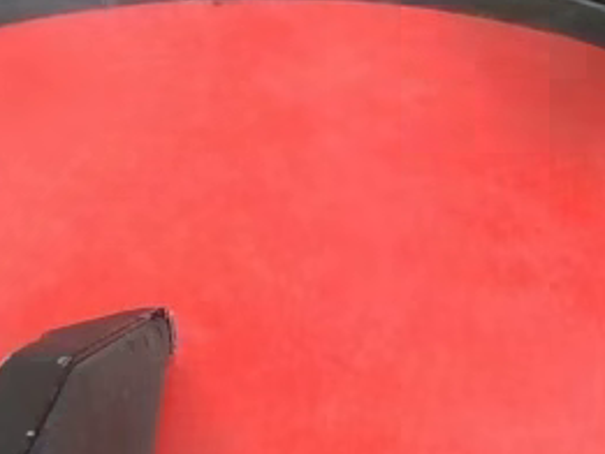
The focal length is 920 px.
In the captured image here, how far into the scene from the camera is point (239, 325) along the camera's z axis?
0.111 metres

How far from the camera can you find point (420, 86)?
0.132 m

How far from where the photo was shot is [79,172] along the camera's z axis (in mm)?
127

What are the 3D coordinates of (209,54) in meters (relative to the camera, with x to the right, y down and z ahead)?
(-0.013, -0.025, 0.139)

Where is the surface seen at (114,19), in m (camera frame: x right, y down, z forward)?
(-0.028, -0.031, 0.144)

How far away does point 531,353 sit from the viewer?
10.5cm

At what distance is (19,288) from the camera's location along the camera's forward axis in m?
0.116

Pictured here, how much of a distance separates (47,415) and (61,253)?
1.99 inches

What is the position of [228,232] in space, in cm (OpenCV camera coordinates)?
(-0.9, 0.1, 12.0)

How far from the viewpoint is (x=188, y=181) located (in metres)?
0.125

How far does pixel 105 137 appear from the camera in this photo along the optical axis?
0.131 metres

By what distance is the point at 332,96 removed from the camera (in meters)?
0.133

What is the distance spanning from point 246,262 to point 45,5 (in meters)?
0.059

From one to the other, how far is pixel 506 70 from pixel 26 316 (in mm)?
74

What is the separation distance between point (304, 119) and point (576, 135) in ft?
0.124

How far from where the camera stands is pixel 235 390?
4.18 inches

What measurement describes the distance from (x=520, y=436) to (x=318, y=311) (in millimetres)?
29

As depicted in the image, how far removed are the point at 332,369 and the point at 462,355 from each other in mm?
15
